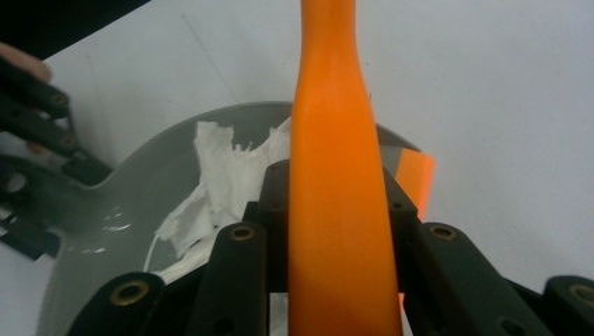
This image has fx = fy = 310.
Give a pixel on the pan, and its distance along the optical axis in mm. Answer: (132, 196), 186 mm
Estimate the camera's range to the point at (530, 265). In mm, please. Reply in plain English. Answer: 123 mm.
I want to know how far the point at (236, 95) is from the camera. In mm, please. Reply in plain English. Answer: Somewhere near 207 mm.
